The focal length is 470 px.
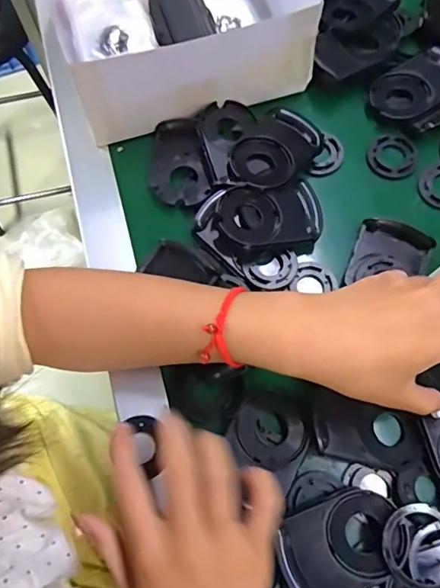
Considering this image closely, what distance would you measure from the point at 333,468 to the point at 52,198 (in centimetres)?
113.6

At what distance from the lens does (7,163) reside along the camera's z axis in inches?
57.03

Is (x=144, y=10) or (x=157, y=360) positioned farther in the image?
(x=144, y=10)

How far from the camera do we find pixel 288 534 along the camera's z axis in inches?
12.14

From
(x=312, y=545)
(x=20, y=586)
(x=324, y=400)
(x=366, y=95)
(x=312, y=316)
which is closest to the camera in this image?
(x=312, y=316)

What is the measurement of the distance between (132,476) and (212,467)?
5.6 cm

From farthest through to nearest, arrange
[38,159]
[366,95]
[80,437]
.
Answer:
[38,159] → [80,437] → [366,95]

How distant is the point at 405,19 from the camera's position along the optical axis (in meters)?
0.46

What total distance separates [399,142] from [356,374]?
0.25 metres

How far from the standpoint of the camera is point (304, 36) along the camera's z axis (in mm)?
383

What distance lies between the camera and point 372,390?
0.27m

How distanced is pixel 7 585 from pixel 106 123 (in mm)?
392

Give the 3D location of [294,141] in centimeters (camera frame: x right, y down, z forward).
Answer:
(6.4, -13.1, 40.7)

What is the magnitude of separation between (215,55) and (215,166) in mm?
83

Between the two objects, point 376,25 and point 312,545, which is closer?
point 312,545

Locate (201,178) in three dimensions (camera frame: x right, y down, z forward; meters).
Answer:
(-0.016, -0.098, 0.403)

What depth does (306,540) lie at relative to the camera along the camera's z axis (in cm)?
30.5

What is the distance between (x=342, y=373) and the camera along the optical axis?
264 mm

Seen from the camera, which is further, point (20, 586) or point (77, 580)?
point (77, 580)

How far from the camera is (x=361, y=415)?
33.0 cm

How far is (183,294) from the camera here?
0.992 ft

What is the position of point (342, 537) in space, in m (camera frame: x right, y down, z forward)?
(0.081, 0.160, 0.310)

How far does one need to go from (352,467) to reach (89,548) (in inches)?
11.06
